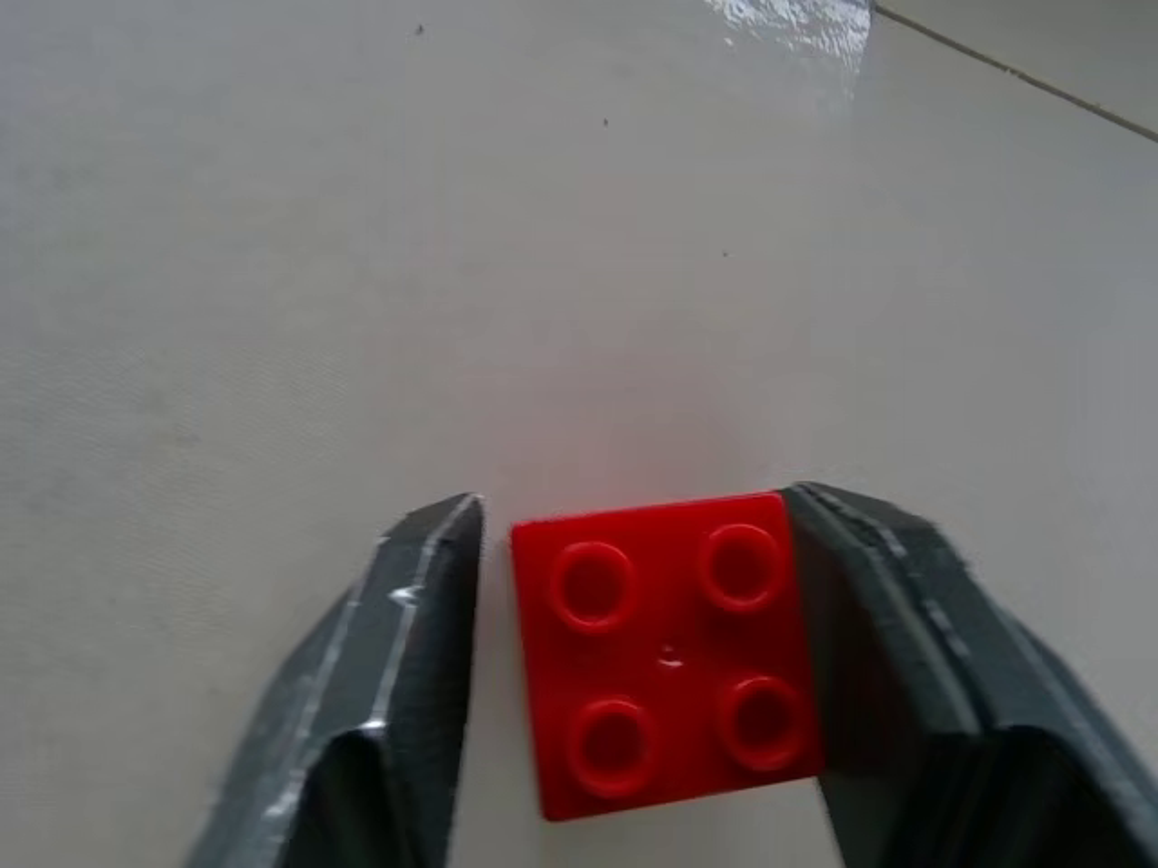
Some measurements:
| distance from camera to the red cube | 3.4 inches |
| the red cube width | 1.3 inches |
